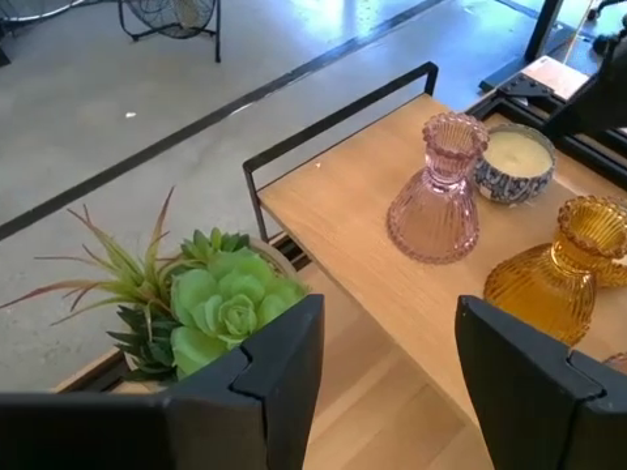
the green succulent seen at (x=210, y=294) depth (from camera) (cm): 28.1
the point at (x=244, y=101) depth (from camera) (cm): 205.8
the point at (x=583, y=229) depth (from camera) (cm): 21.0
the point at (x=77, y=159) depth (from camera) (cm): 188.6
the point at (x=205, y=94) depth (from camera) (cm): 210.0
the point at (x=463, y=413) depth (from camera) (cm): 24.4
